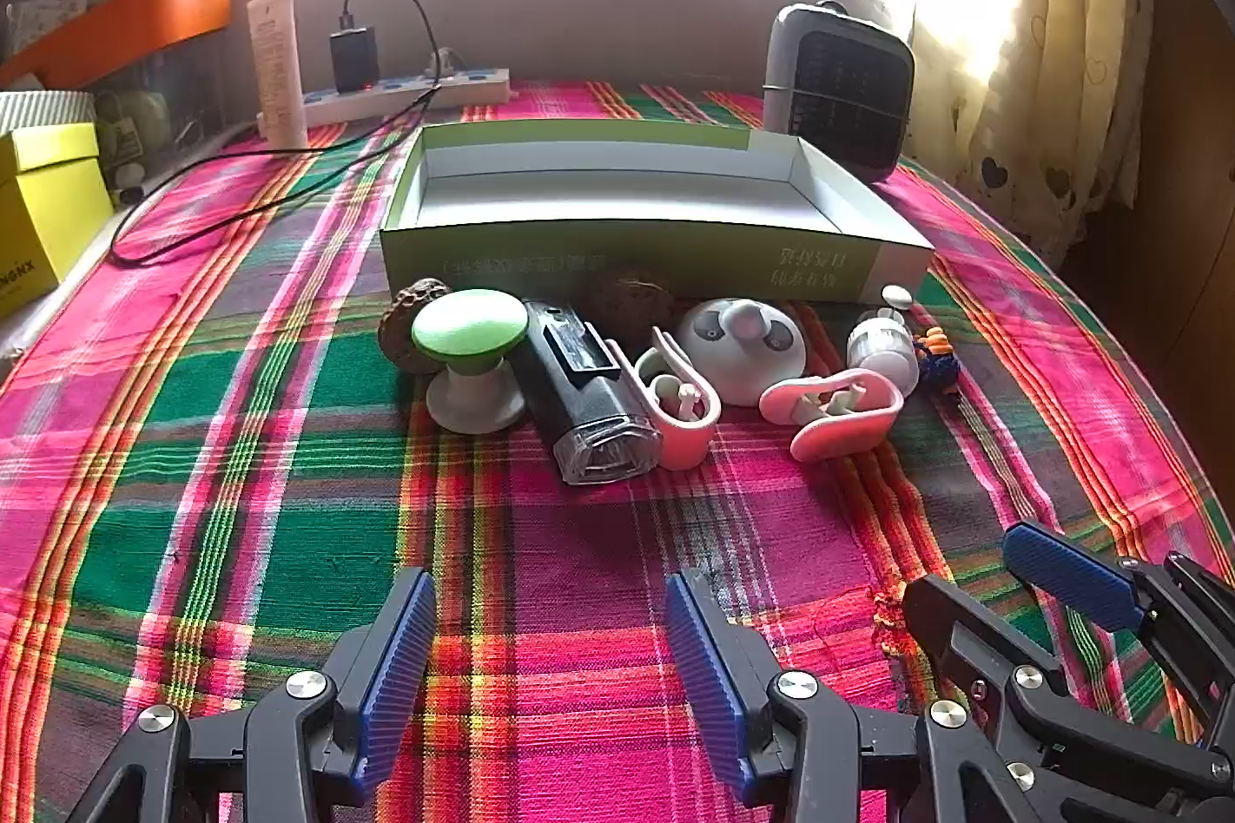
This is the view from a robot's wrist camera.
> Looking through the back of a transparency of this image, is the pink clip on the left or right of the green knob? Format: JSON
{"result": "left"}
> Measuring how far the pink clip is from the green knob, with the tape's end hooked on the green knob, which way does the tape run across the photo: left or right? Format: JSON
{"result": "right"}
